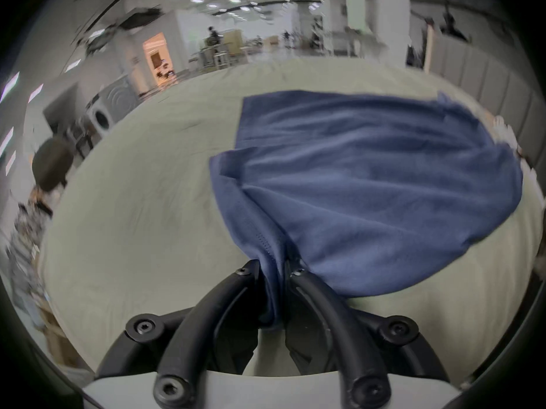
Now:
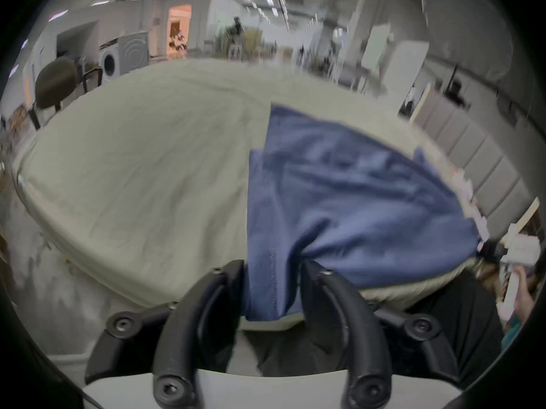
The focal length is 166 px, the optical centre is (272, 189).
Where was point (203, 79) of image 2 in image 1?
[161, 137]
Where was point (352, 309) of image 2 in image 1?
on the gripper
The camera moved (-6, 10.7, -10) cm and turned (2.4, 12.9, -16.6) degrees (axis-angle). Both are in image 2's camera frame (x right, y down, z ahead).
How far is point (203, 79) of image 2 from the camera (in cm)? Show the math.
In image 1: (161, 137)
Lens distortion: too large to triangulate
Estimated depth ≈ 30.8 cm
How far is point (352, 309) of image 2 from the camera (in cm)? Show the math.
In image 1: it moves with the camera, so can't triangulate
Estimated depth ≈ 5.7 cm
